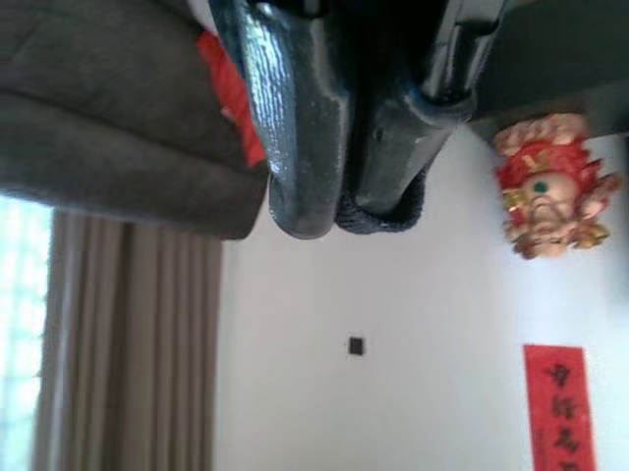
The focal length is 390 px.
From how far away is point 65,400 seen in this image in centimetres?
98.5

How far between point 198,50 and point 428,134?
1.05m

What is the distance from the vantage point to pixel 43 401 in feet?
3.19

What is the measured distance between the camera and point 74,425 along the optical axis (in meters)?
0.99

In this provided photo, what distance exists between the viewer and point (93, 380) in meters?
1.03

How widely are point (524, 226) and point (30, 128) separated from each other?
1.44m

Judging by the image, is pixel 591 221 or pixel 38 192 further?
pixel 591 221

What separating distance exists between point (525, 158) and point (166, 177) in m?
1.15

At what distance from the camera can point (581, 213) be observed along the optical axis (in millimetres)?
1256

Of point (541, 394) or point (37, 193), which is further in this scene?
point (541, 394)

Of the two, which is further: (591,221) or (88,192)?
(591,221)

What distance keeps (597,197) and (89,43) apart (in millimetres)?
1443

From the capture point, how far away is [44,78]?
2.686ft

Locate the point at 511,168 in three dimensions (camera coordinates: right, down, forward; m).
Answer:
(0.684, -0.255, 1.365)

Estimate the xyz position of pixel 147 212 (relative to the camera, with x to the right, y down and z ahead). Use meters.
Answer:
(-0.437, -0.075, 1.018)

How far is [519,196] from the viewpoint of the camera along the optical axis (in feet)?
4.35

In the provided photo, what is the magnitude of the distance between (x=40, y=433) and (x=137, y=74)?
2.973 feet

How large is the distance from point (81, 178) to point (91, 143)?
0.272ft

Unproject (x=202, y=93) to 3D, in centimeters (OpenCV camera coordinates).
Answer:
(-29.2, -38.2, 101.0)

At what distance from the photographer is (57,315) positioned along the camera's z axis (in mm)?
999

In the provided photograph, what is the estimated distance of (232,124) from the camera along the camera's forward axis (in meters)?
1.11
